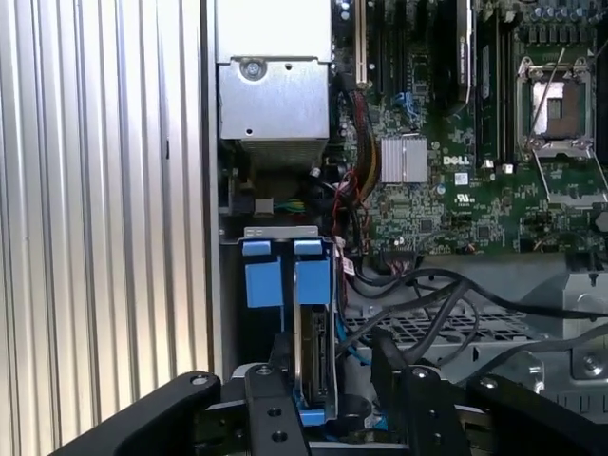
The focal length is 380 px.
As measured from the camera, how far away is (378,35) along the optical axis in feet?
1.167

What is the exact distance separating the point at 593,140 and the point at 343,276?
0.954 ft

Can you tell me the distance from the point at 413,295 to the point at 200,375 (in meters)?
0.304

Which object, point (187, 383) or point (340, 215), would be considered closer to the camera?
point (187, 383)

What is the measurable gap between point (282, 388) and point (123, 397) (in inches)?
13.63

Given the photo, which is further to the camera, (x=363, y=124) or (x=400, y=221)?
(x=400, y=221)

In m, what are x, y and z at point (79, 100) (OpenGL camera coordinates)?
(-0.220, 0.131, -0.365)

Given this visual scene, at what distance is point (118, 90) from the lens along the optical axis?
36.8 centimetres

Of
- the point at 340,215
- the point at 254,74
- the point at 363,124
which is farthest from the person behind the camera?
the point at 340,215

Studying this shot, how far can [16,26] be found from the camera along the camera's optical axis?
0.359 m

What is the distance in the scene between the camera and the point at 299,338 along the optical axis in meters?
0.232

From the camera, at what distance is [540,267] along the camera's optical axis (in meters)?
0.387

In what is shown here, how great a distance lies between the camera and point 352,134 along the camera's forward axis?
0.360 metres

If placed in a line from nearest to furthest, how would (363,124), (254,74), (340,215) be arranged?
(254,74) → (363,124) → (340,215)

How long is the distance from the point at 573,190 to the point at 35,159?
53.3 cm

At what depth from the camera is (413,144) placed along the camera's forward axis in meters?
0.356

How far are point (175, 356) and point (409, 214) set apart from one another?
27.2cm

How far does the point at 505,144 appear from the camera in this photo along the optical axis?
355mm

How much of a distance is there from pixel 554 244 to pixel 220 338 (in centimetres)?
34.2

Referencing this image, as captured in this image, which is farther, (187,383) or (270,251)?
(270,251)

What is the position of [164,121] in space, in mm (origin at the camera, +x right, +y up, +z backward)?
(-138, 112, -374)

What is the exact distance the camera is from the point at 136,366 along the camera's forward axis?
0.372 metres

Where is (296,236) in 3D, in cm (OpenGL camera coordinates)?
(-0.4, -0.2, -22.5)
